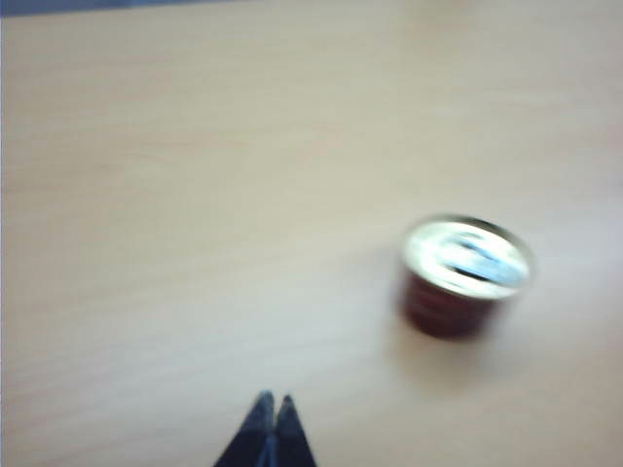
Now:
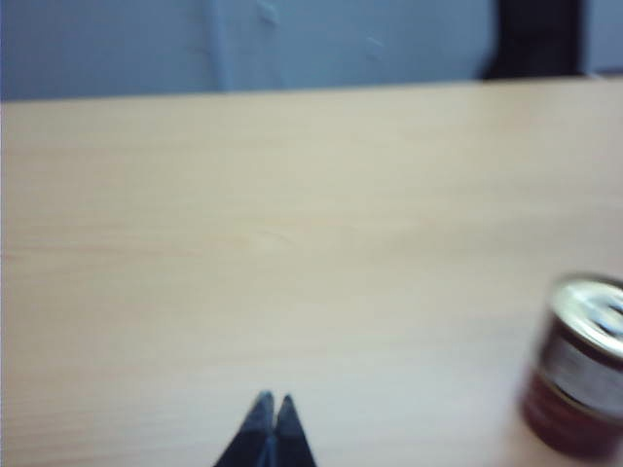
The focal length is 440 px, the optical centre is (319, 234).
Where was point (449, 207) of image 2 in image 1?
[351, 113]
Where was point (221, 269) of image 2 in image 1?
[90, 200]
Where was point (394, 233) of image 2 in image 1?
[292, 144]
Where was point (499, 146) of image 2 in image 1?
[406, 46]
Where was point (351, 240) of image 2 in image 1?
[244, 156]
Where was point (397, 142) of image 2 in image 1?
[298, 48]
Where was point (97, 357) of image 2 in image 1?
out of view
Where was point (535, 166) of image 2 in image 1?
[441, 65]
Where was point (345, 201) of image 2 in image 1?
[238, 115]
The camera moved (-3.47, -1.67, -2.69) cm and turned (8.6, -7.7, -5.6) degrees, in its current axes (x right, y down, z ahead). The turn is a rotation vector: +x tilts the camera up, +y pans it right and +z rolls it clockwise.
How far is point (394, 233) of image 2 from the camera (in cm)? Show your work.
Same point in image 1: (292, 144)
Lens distortion: small
With the camera's turn undone = (292, 144) rotated by (-8.6, 7.7, 5.6) degrees = (357, 212)
Disparity in x = 357 - 394 = -37 px
Pixels from centre = 357 - 319 = 38 px
Depth = (focal length * move right - pixels from centre * move ahead) / disparity = (440 * (-3.47) - 38 * (-2.69)) / (-37) = (-1526.8 - (-102.22)) / (-37) = -1424.58 / (-37) = 38.5 cm
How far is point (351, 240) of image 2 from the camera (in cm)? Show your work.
Same point in image 1: (244, 156)
Lens distortion: small
With the camera's turn undone = (244, 156) rotated by (-8.6, 7.7, 5.6) degrees = (309, 220)
Disparity in x = 309 - 351 = -42 px
Pixels from centre = 309 - 319 = -10 px
Depth = (focal length * move right - pixels from centre * move ahead) / disparity = (440 * (-3.47) - (-10) * (-2.69)) / (-42) = (-1526.8 - 26.9) / (-42) = -1553.7 / (-42) = 37.0 cm
